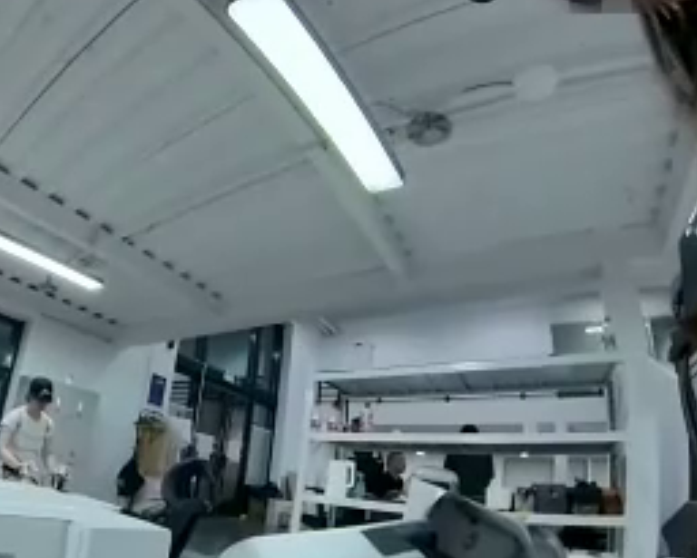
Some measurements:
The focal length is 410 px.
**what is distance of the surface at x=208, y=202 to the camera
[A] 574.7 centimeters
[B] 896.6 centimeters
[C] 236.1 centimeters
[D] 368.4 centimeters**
C

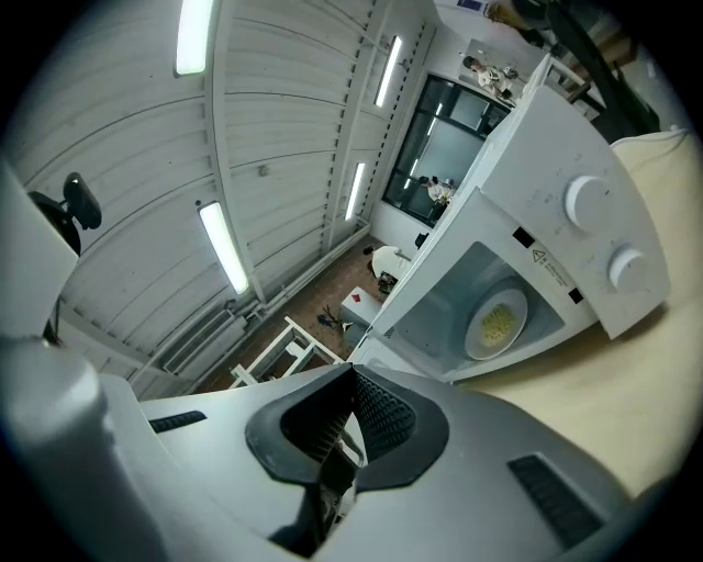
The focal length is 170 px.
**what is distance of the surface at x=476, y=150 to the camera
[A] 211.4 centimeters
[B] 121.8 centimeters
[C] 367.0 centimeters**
A

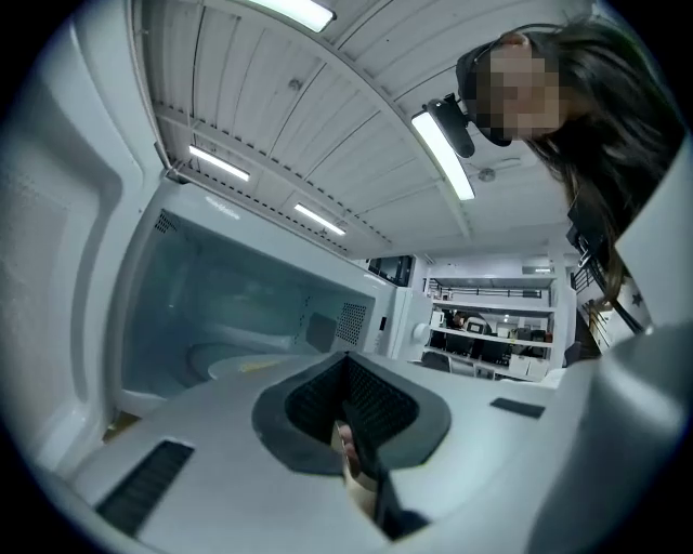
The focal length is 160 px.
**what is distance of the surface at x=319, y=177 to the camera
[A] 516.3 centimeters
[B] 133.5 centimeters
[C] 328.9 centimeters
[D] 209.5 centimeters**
D

